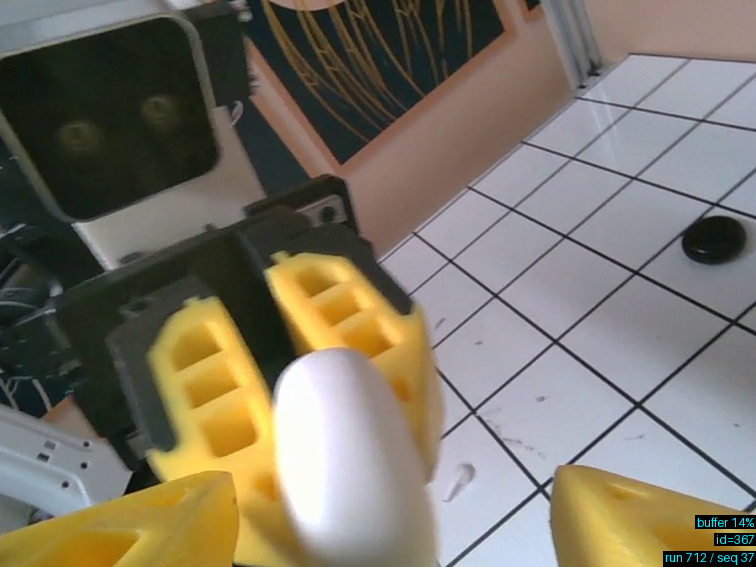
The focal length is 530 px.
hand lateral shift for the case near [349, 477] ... 0.3 in left
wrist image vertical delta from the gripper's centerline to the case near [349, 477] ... 0.4 in up
